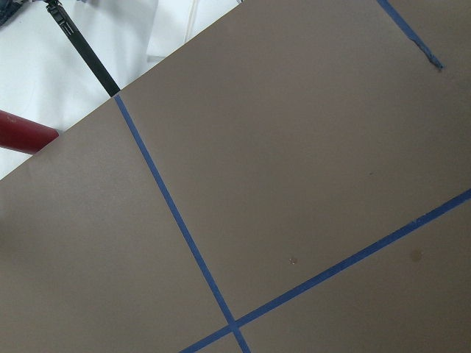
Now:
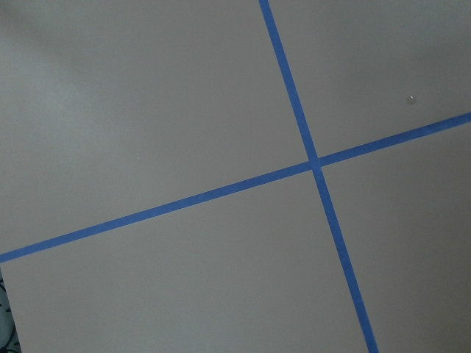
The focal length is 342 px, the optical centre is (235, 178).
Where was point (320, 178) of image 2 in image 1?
[240, 337]
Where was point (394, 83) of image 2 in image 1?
[276, 248]
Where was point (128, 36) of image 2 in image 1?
[81, 250]
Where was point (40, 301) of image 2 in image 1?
out of view
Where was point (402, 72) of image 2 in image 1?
[280, 238]
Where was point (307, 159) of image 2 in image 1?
[227, 324]
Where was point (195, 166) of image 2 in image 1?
[145, 344]
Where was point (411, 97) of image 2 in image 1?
[292, 257]
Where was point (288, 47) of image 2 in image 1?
[193, 235]
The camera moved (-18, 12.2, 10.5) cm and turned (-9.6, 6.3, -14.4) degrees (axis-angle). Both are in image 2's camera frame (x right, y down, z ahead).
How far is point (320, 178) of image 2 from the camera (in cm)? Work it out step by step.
Same point in image 1: (240, 337)
Lens distortion: small
With the camera's turn undone = (240, 337) rotated by (9.6, -6.3, 14.4) degrees = (173, 265)
Shift in x = 173 - 320 = -147 px
Pixels from centre = 173 - 235 = -62 px
Depth = (focal length * move right - pixels from centre * move ahead) / shift = (342 * (-18) - (-62) * 10.5) / (-147) = (-6156 - (-651)) / (-147) = -5505 / (-147) = 37.4 cm
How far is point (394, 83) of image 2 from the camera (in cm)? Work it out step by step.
Same point in image 1: (276, 248)
Lens distortion: small
With the camera's turn undone = (276, 248) rotated by (9.6, -6.3, 14.4) degrees = (227, 193)
Shift in x = 227 - 394 = -167 px
Pixels from centre = 227 - 235 = -8 px
Depth = (focal length * move right - pixels from centre * move ahead) / shift = (342 * (-18) - (-8) * 10.5) / (-167) = (-6156 - (-84)) / (-167) = -6072 / (-167) = 36.4 cm
